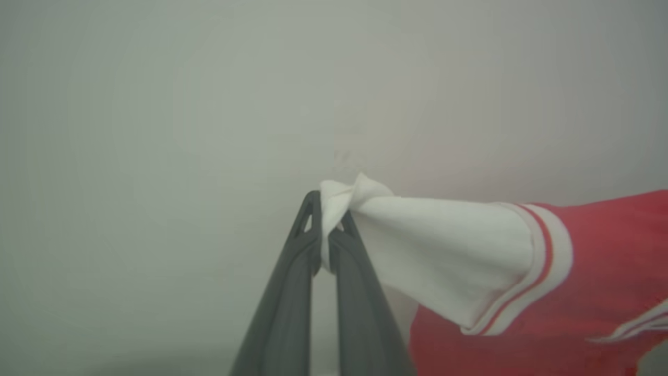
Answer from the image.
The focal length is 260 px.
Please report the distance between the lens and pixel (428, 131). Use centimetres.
~28.5 cm
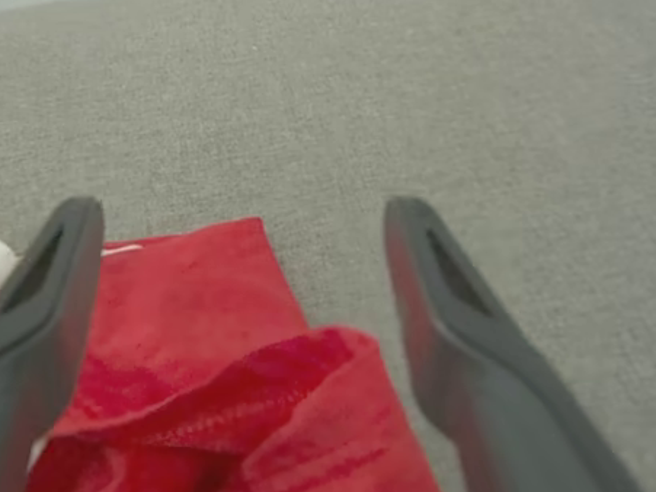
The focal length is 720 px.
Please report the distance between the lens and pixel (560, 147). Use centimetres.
~29.5 cm
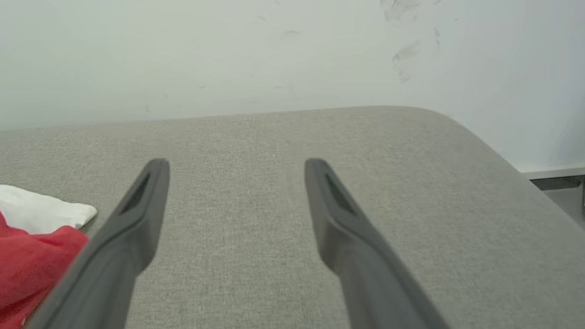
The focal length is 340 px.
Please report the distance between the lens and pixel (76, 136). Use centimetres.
~40.1 cm
